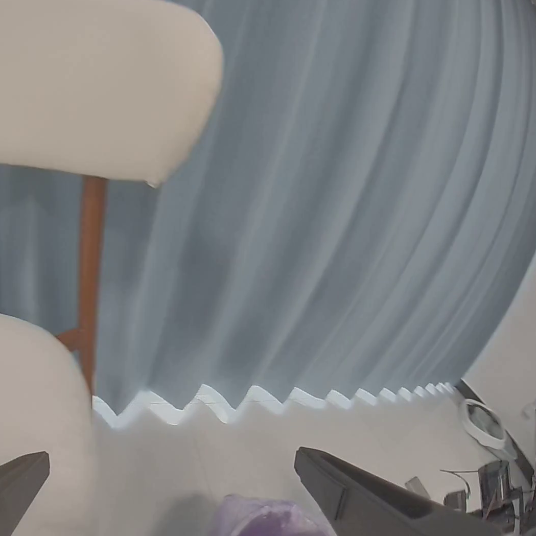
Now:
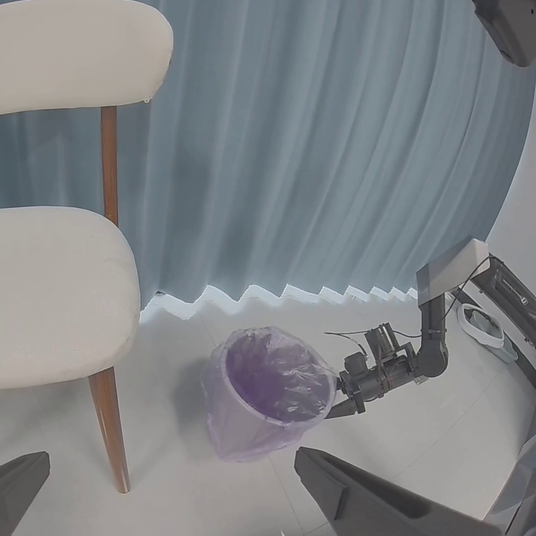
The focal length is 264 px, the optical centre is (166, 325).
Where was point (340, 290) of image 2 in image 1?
[349, 395]
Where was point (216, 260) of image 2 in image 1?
[217, 360]
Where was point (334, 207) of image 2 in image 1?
[361, 311]
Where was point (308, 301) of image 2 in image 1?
[314, 406]
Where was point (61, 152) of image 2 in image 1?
[35, 221]
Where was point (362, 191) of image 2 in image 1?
[392, 294]
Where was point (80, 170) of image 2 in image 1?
[59, 249]
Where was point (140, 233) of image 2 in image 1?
[131, 329]
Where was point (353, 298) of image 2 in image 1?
[361, 402]
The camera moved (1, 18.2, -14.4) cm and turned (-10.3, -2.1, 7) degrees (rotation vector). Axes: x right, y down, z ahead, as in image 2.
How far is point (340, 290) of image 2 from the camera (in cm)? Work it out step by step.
Match in image 1: (349, 395)
Lens distortion: too large to triangulate
Estimated depth ≈ 112.9 cm
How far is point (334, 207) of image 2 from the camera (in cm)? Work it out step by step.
Match in image 1: (361, 311)
Lens distortion: too large to triangulate
Estimated depth ≈ 80.6 cm
